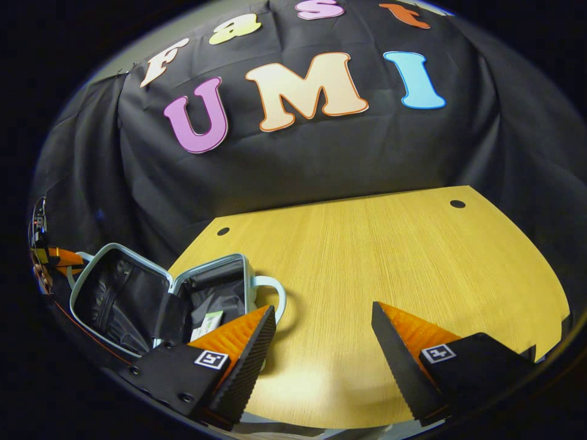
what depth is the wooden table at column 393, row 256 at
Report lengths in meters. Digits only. 0.409
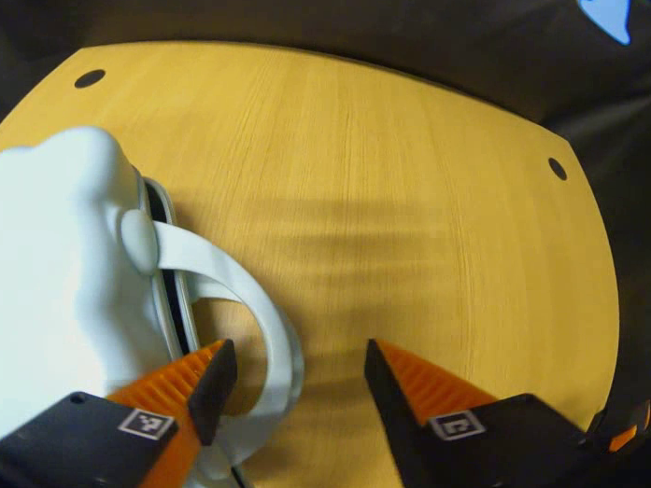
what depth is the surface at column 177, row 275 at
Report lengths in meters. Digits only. 0.178
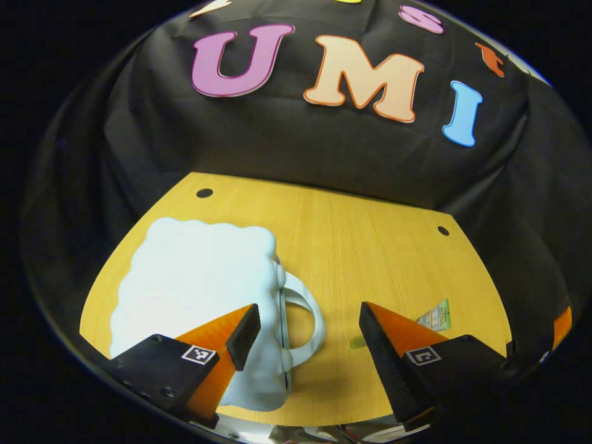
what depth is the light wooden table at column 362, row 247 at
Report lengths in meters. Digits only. 0.491
